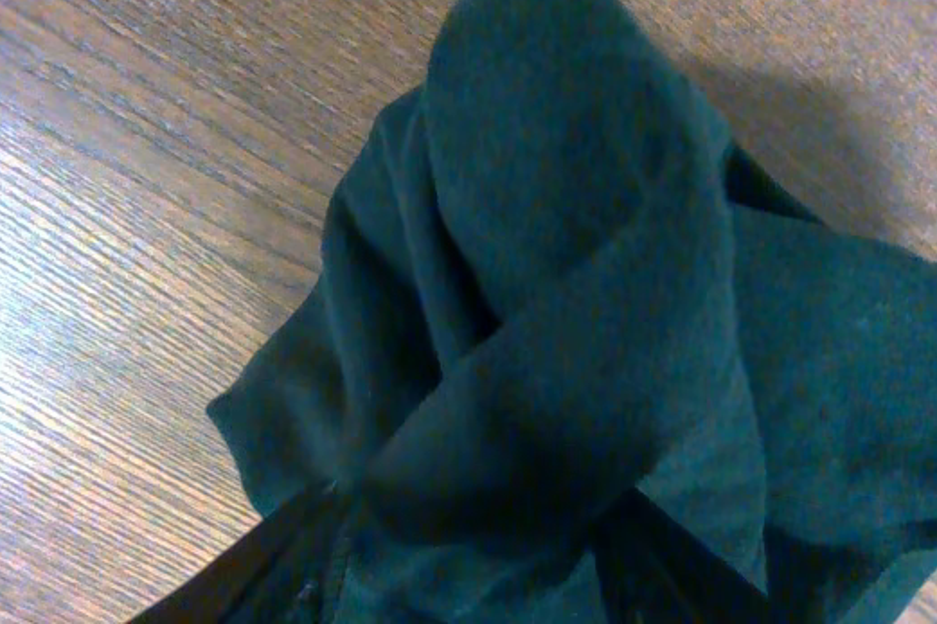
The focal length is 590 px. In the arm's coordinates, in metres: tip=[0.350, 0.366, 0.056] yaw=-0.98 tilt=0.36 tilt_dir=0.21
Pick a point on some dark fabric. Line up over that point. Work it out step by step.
Dark fabric: pixel (590, 326)
Going straight down, the gripper lands at: (470, 512)
Error right in the picture ~ 0.014 m
Error up in the picture ~ 0.033 m
Picture right, in the arm's axes = (cos(yaw), sin(yaw)) = (cos(-0.98), sin(-0.98)) = (0.557, -0.830)
Picture up, in the arm's axes = (-sin(yaw), cos(yaw)) = (0.830, 0.557)
Move = error right * picture right + error up * picture up = 0.014 * (0.557, -0.830) + 0.033 * (0.830, 0.557) = (0.035, 0.007) m
New position = tip + move = (0.350, 0.366) + (0.035, 0.007) = (0.385, 0.373) m
Length of the move = sqrt(0.035**2 + 0.007**2) = 0.036 m
Lined up before moving (within 0.02 m)? 0.036 >= 0.02, so no
